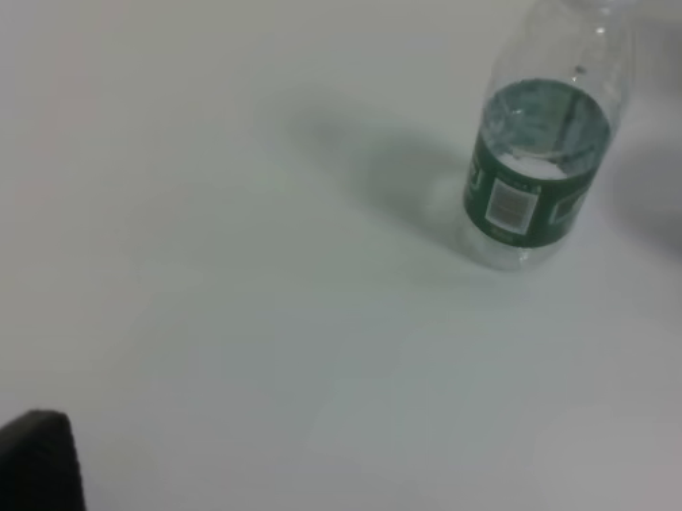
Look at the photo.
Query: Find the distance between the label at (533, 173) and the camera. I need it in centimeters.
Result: Roughly 35.2 centimeters.
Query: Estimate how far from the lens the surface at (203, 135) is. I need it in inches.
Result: Roughly 18.4 inches.
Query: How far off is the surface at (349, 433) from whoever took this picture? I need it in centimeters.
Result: Roughly 35.2 centimeters.
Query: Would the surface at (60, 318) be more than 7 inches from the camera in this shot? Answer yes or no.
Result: Yes.
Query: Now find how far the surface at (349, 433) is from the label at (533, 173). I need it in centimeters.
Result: Roughly 13.6 centimeters.
